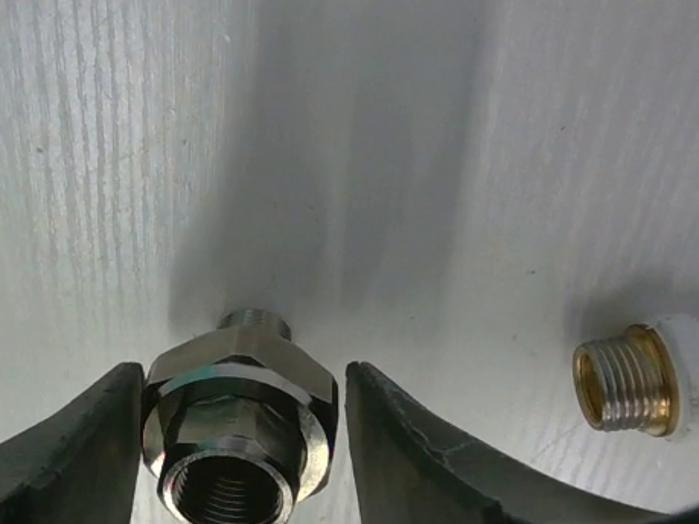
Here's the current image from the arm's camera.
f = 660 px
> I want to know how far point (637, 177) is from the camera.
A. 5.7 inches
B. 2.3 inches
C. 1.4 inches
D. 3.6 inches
A
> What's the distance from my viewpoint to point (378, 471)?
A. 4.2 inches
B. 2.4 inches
A
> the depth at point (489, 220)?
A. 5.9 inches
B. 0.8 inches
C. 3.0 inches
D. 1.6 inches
A
